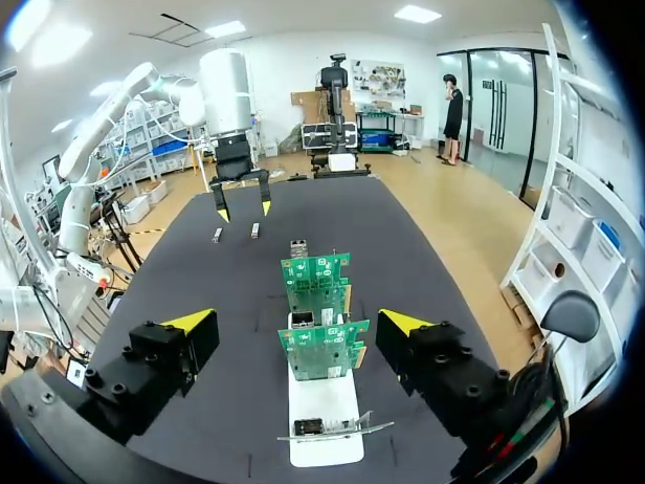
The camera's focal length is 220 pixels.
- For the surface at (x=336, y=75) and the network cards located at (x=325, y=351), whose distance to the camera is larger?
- the surface at (x=336, y=75)
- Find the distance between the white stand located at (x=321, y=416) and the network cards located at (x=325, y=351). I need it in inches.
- 4.3 in
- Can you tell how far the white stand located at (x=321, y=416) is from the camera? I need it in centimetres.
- 19.3 cm
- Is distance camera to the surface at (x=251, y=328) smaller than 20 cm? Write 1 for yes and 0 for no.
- 0
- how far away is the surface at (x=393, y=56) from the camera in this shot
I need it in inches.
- 118.7 in
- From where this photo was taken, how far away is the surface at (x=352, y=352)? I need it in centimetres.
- 17.6 cm
